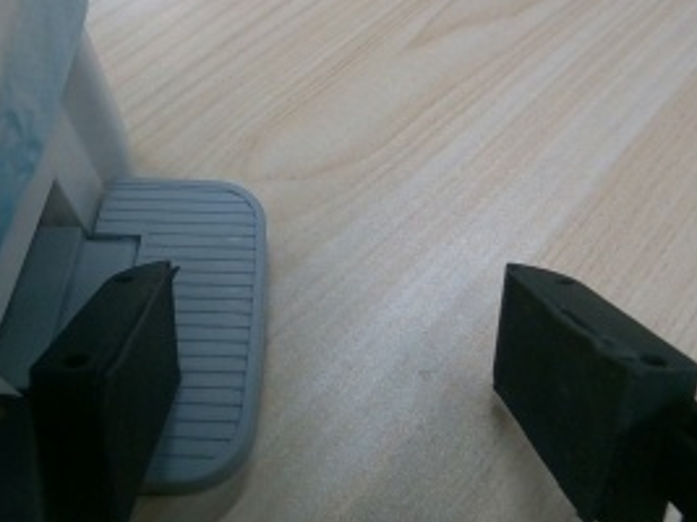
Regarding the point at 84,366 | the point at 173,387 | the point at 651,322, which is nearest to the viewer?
the point at 84,366

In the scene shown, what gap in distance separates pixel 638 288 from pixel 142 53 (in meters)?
0.161

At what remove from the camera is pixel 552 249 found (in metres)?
0.133

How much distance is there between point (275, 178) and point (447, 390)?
0.070 metres

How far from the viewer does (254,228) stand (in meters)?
0.124

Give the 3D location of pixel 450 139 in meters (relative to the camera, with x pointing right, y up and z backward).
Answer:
(0.027, 0.032, -0.154)

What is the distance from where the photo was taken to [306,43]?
18.2 cm

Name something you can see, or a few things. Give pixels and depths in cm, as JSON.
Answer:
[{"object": "ribbed grey pedal", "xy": [202, 330], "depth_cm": 11.1}]

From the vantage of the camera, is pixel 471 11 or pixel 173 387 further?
pixel 471 11

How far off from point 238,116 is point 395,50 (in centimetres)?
5.4

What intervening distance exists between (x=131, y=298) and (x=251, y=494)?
0.046 meters

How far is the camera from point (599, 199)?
141 mm

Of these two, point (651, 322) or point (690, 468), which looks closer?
point (690, 468)

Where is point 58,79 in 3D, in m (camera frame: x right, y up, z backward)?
(-0.050, 0.032, -0.094)

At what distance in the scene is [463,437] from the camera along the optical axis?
10.8cm

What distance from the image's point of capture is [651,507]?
0.073 metres

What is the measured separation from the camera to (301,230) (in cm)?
13.7

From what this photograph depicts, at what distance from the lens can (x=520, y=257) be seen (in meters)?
0.132
